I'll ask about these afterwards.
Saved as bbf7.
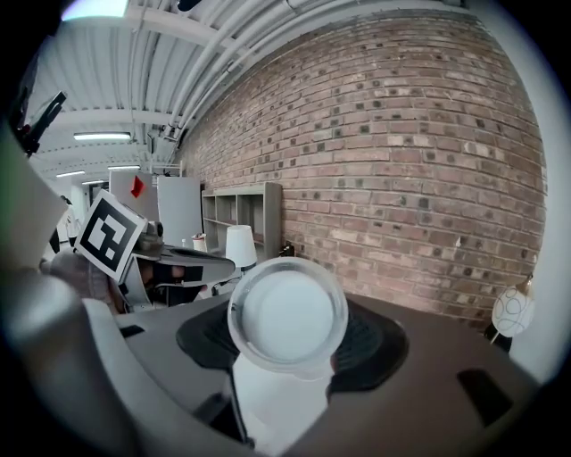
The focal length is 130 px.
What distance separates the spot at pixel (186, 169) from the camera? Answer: 79.9 in
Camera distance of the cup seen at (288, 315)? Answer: 2.9 in
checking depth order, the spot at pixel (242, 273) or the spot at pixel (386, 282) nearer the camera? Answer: the spot at pixel (386, 282)
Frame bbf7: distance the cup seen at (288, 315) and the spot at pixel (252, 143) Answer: 41.4 in
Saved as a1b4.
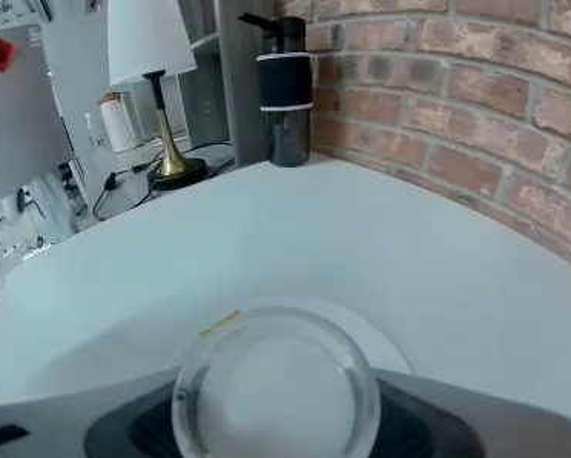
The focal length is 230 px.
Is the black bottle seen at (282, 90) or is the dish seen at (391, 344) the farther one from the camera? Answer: the black bottle
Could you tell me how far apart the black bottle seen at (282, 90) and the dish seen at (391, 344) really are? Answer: 14.7 in
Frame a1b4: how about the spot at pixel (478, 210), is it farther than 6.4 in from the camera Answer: yes
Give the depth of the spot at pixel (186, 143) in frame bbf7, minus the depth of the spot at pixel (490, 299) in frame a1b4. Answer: 72.5 in
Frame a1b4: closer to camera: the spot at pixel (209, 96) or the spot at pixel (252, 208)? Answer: the spot at pixel (252, 208)
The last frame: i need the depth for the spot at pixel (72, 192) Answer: 90.6 in
